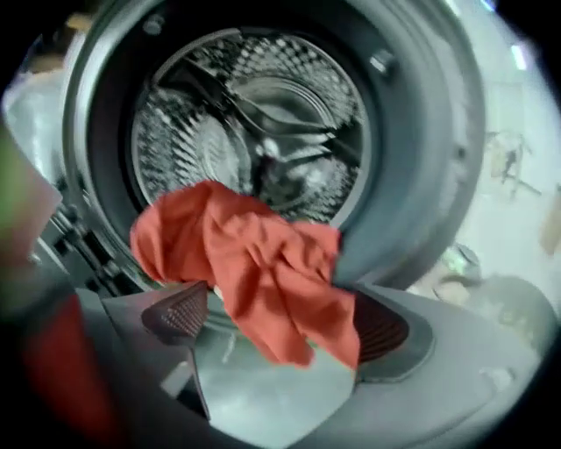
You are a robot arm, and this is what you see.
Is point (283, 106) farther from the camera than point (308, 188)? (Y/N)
N
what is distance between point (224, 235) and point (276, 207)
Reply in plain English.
In the real scene, point (224, 235) and point (276, 207) are separated by 417 mm, point to point.
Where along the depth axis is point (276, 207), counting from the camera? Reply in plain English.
Point (276, 207) has a depth from the camera of 549 mm.
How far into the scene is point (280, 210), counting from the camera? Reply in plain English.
The depth of point (280, 210) is 553 mm.
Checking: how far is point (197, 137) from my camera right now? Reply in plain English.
The distance from the camera to point (197, 137) is 379 mm.
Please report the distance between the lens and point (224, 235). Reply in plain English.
The distance from the camera to point (224, 235) is 141 mm.
